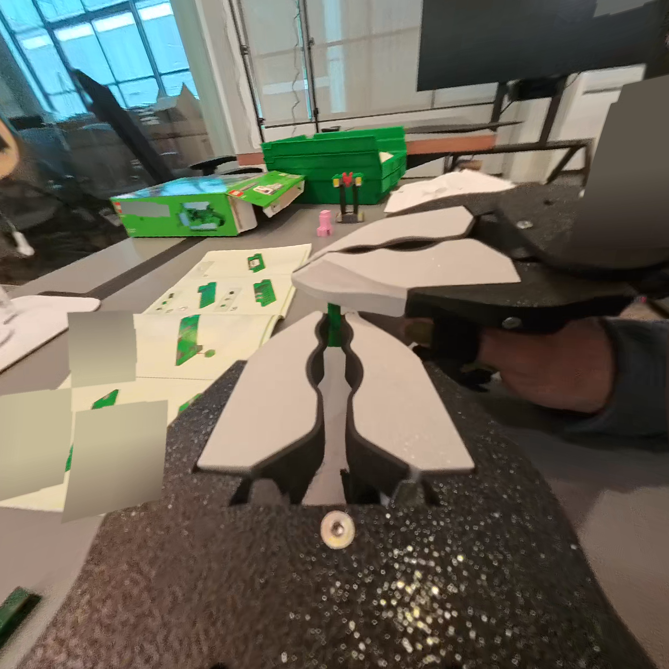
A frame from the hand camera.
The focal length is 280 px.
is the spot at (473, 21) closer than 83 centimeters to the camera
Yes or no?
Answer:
no
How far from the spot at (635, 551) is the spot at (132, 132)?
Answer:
138.9 centimeters
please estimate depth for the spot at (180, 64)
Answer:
352.8 centimeters
